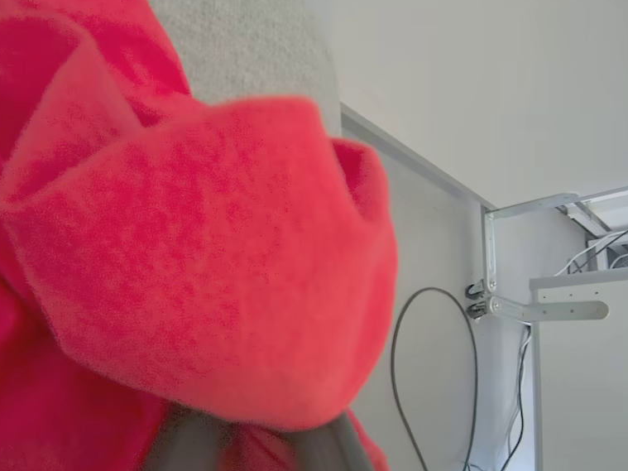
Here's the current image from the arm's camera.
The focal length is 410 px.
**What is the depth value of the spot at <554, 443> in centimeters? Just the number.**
67.8

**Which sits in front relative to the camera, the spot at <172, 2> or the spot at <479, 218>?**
spot at <172, 2>

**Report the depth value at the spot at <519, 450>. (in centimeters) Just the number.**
72.7

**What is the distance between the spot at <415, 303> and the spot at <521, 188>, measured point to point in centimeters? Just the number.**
27.7

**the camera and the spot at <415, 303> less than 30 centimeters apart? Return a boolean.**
False

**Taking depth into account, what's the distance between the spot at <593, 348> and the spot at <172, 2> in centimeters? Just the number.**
75.3

